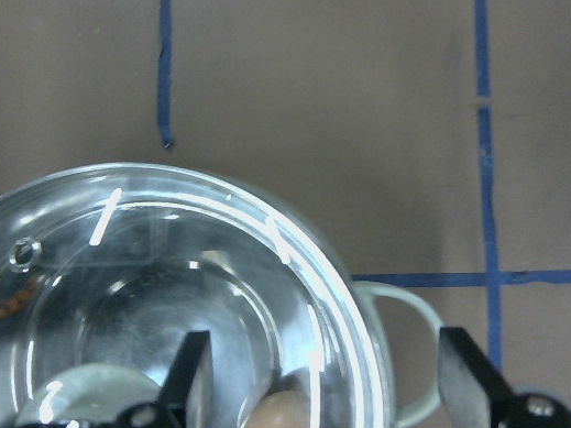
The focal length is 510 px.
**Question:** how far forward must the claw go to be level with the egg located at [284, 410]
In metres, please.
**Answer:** 0.130 m.

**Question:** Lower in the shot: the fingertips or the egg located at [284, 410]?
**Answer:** The egg located at [284, 410].

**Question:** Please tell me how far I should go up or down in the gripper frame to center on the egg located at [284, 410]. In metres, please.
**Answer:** Down by 0.101 m.

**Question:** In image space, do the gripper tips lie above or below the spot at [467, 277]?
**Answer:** Below.

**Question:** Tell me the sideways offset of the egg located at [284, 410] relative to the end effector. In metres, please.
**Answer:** Left by 0.013 m.

